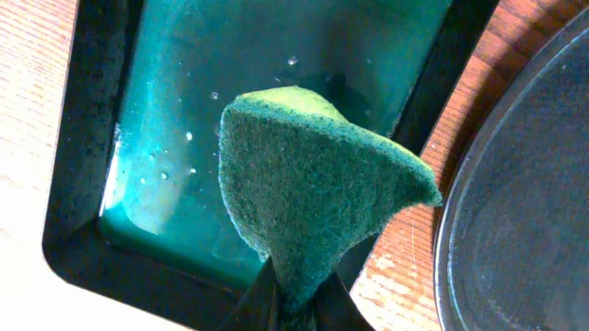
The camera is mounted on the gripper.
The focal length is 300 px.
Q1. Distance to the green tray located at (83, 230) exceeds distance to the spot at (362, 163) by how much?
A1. 0.136 meters

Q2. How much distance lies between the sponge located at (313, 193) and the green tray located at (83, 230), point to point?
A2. 0.206 meters

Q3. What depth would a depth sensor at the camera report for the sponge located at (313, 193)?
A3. 0.072 meters

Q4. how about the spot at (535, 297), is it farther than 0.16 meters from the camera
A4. yes

